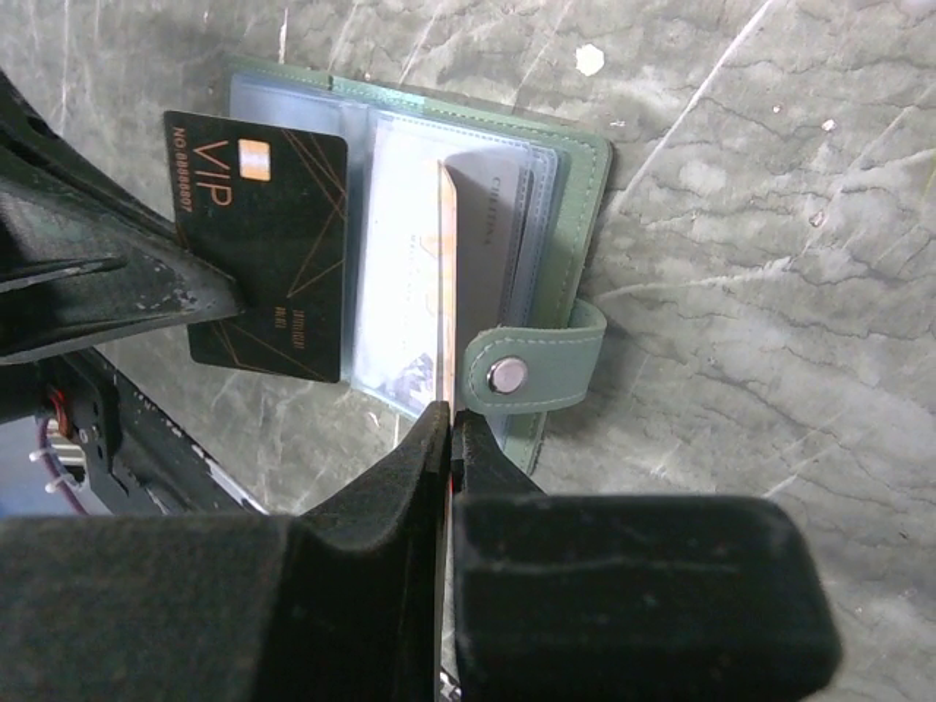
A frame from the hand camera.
- Let me check the distance from the black card at (258,190) to the card holder at (528,366). (in cm) Round it.
= 10
- Determine whether the black card is wider than 10 centimetres. True or false?
= false
- what depth is the card holder at (528,366) at
(in cm) Round it.
= 14
